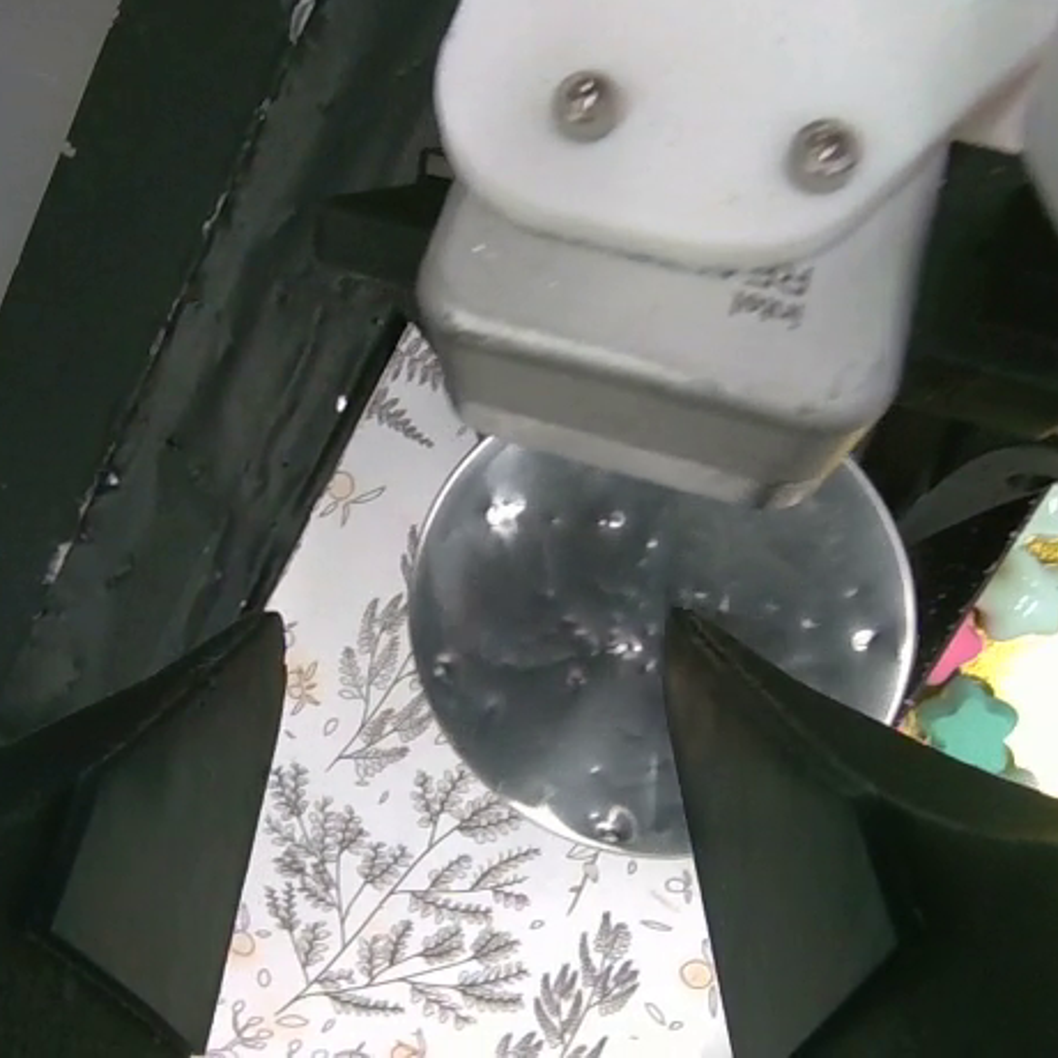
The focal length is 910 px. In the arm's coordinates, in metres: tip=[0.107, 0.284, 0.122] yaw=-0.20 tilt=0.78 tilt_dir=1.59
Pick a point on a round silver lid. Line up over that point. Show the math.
Round silver lid: pixel (555, 564)
Where the gripper would land: (482, 622)
Offset right in the picture: about 0.012 m
Offset up in the picture: about 0.011 m
Picture right, in the arm's axes = (cos(yaw), sin(yaw)) = (cos(-0.20), sin(-0.20)) = (0.980, -0.199)
Picture up, in the arm's axes = (-sin(yaw), cos(yaw)) = (0.199, 0.980)
Move = offset right * picture right + offset up * picture up = 0.012 * (0.980, -0.199) + 0.011 * (0.199, 0.980) = (0.014, 0.008) m
New position = tip + move = (0.107, 0.284) + (0.014, 0.008) = (0.121, 0.292) m
Length of the move = sqrt(0.014^2 + 0.008^2) = 0.016 m
Lined up to begin with (within 0.02 m)? 0.016 < 0.02, so yes
